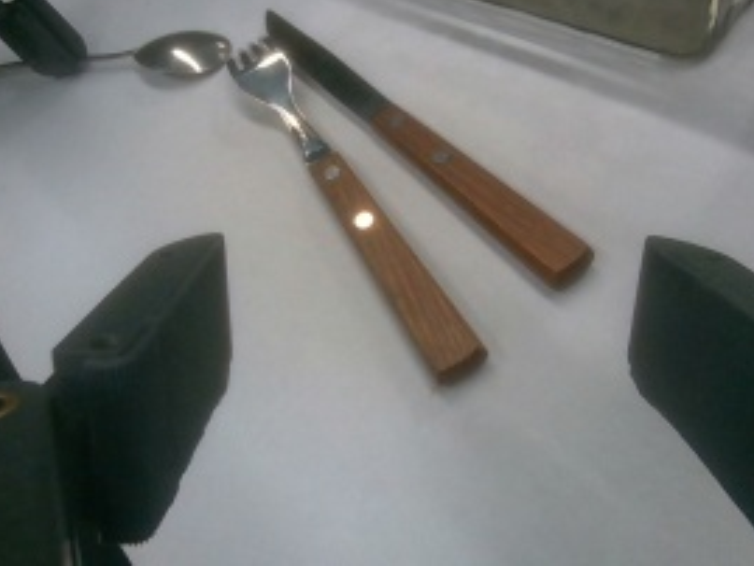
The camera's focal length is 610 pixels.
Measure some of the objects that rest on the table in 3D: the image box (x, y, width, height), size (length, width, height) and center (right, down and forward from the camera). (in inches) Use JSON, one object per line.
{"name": "fork with wooden handle", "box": [227, 39, 261, 345], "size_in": [6.7, 0.8, 0.6], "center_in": [-0.5, -1.4, 8.6]}

